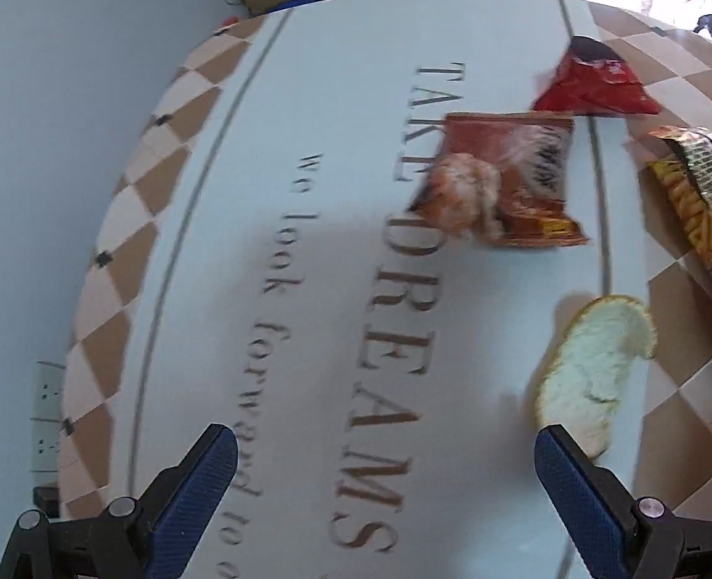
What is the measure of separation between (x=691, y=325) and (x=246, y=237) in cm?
22.5

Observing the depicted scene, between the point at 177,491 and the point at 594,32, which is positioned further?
the point at 594,32

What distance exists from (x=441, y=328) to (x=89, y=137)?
0.669 m

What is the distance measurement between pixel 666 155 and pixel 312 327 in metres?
0.211

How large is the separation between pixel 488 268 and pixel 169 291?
6.67 inches

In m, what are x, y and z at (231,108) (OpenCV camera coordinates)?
(-0.089, -0.128, 0.236)

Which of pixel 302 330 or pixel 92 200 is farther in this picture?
pixel 92 200

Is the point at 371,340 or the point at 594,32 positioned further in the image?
the point at 594,32

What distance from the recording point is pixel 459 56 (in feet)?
0.656

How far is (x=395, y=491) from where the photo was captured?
0.136 m

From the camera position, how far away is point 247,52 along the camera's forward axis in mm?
260

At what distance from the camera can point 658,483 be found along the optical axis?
4.11 inches

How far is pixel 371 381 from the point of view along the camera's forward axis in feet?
0.501

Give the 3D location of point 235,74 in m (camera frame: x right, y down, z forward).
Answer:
(-0.096, -0.169, 0.252)

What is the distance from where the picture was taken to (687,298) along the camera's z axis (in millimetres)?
124

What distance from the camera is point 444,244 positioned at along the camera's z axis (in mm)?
163

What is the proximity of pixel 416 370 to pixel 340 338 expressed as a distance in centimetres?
3.6

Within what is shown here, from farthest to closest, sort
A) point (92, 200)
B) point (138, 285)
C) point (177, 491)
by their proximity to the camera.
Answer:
point (92, 200)
point (138, 285)
point (177, 491)

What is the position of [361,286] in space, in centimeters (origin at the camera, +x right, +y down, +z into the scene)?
(0.2, -0.1, 16.7)

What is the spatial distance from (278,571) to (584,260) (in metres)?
0.198

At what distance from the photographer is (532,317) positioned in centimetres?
14.3

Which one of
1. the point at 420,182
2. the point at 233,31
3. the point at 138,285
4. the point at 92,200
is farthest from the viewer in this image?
the point at 92,200

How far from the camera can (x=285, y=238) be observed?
18.6 centimetres
